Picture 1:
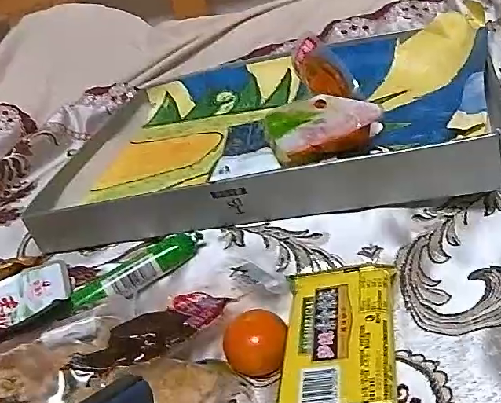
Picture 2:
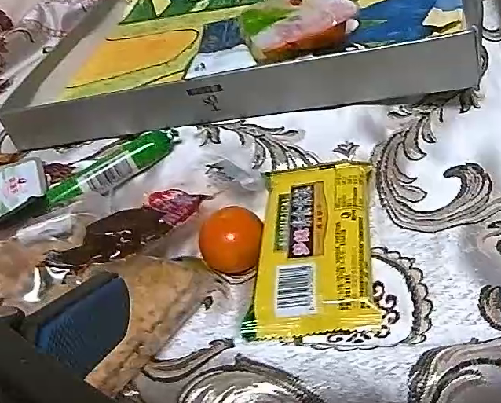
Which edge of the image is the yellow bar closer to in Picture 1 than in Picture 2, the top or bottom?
bottom
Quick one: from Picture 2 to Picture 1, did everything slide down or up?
down
